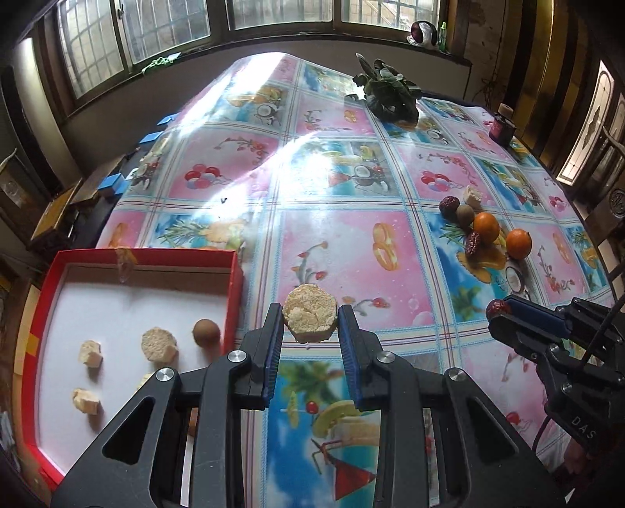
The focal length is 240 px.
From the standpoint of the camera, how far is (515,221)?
23.4 cm

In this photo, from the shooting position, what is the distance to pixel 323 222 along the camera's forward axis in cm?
23.3

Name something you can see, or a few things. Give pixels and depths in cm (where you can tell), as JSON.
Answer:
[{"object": "table", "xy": [332, 242], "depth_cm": 21.9}, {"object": "red tray", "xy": [42, 312]}]

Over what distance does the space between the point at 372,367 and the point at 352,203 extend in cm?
19.5

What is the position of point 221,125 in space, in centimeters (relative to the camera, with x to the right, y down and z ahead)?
(-12.9, -19.1, 30.0)

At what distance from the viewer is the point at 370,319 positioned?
0.579 ft

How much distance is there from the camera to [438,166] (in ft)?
0.953

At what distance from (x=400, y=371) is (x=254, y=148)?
0.316 m

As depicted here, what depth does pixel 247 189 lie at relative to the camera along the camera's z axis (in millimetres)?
267

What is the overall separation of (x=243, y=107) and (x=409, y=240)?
316mm

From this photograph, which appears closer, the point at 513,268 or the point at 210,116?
the point at 513,268

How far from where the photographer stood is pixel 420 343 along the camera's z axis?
16.3 cm

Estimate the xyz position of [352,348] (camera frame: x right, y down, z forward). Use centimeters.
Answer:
(1.6, 3.6, 8.7)

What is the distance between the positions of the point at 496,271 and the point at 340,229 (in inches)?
6.84

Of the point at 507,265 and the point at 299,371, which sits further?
the point at 507,265

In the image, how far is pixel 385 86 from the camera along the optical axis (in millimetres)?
345

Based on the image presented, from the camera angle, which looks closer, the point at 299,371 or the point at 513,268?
the point at 299,371

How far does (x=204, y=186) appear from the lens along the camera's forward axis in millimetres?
266
